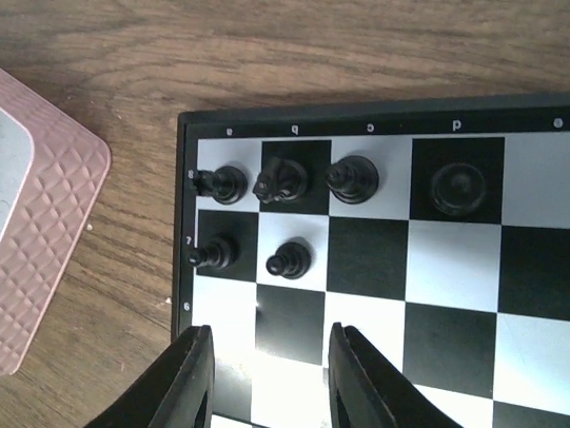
Using depth, how far is the spot at pixel (204,19) from the spot at pixel (315,108)?
Answer:
Around 8.7cm
Estimate the distance between the camera and the spot at pixel (325,210).
Answer:
Around 17.2cm
So how far away from us is the spot at pixel (411,119) in this picture?
Answer:
Around 16.0cm
How much distance lies between the spot at pixel (325,210) and the spot at pixel (411,119), point to point?
Answer:
Around 4.9cm
